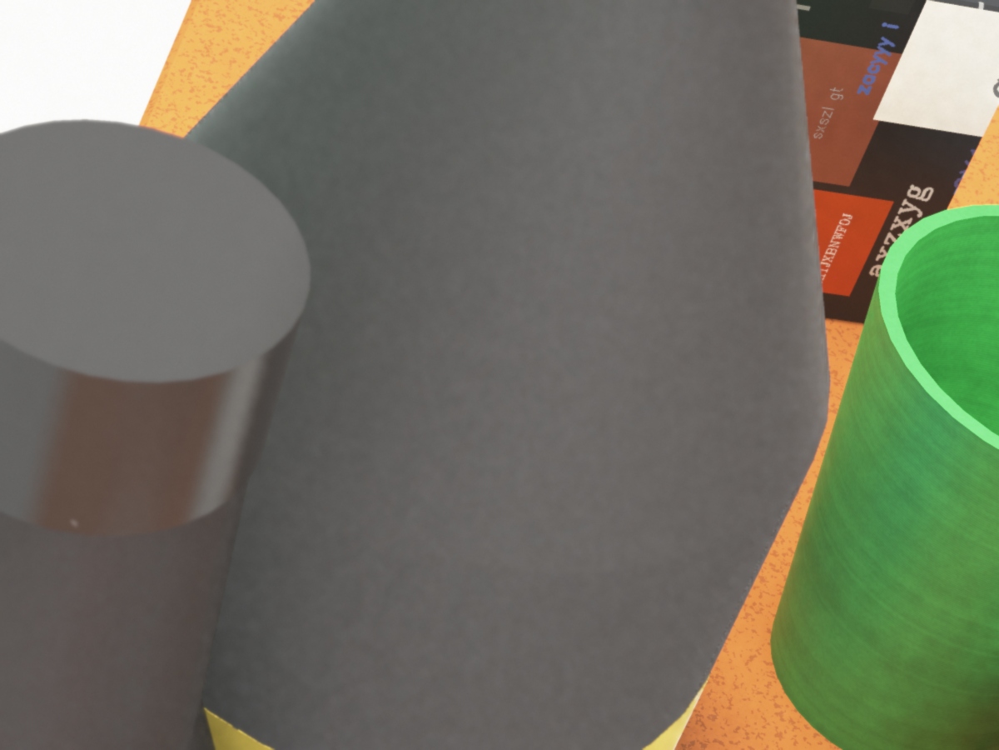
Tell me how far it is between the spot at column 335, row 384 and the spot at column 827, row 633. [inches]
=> That's roughly 10.1 inches.
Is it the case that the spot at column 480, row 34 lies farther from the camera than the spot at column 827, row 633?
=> Nope.
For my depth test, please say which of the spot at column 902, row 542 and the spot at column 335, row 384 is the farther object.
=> The spot at column 902, row 542 is further away.
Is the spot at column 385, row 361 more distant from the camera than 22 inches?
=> Nope.
